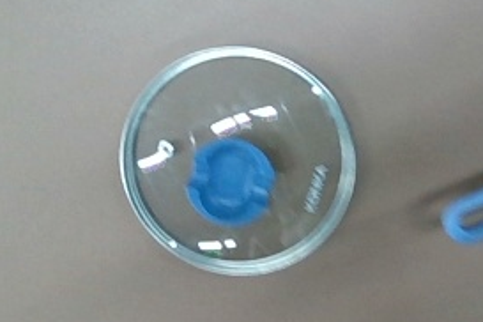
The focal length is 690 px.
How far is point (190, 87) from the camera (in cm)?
50.0
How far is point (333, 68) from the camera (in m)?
0.498
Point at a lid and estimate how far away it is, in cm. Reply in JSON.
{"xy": [239, 160], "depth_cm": 46.3}
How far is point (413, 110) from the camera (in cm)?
50.6
